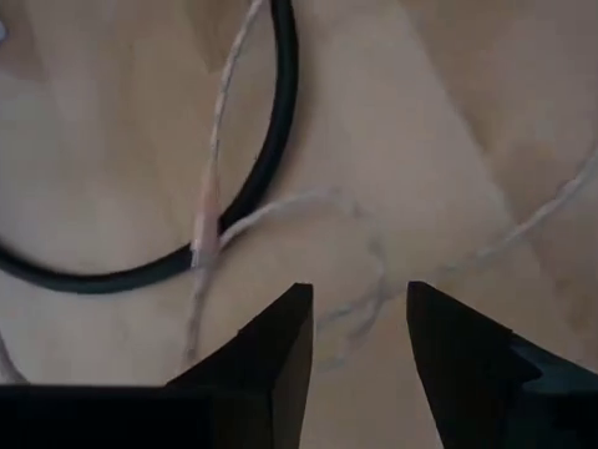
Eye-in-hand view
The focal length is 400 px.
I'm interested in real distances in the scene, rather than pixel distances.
> I'd like to know the distance between point (596, 34) and point (467, 258). Round it.
9 cm
> I'd like to know the distance between point (233, 196) and point (471, 35). Round it.
12 cm
> I'd like to know the distance between point (212, 198) and point (298, 336). Round it.
12 cm
